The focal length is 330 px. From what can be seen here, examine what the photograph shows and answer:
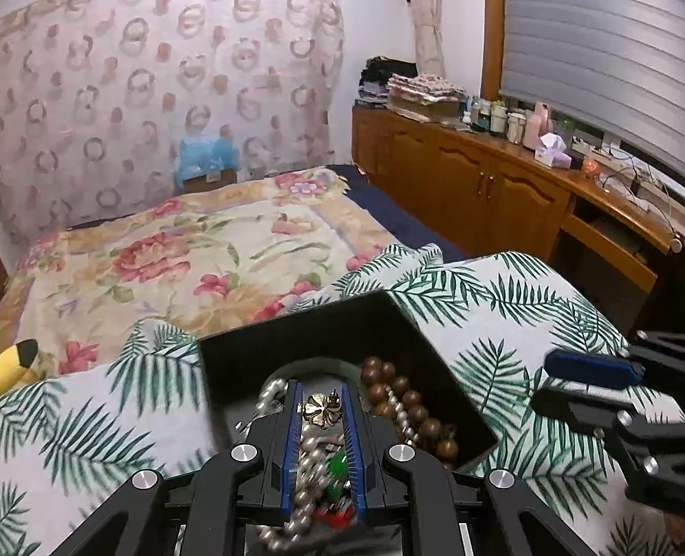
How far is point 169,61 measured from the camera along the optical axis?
4.309ft

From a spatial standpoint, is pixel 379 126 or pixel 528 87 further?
pixel 379 126

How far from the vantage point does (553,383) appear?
8.64 inches

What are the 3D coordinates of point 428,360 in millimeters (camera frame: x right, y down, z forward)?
(52, 48, 184)

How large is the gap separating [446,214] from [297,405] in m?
1.61

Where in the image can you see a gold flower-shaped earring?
(321, 409)

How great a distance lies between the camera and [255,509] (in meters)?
0.06

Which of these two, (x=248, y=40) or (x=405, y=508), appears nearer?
(x=405, y=508)

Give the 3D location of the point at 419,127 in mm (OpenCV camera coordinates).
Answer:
(407, -787, 1543)

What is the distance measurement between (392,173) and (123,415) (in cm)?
188.4

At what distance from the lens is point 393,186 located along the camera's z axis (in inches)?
74.53

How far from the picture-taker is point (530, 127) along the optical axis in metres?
1.21

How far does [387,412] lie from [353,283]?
49.3 cm

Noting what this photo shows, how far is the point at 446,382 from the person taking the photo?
0.17 metres

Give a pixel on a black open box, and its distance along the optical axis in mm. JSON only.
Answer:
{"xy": [350, 320], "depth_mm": 216}

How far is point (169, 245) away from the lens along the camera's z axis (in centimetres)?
92.2

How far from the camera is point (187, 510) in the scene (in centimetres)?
5.7

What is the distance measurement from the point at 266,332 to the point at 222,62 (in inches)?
75.02

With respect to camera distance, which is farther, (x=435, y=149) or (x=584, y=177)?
(x=435, y=149)
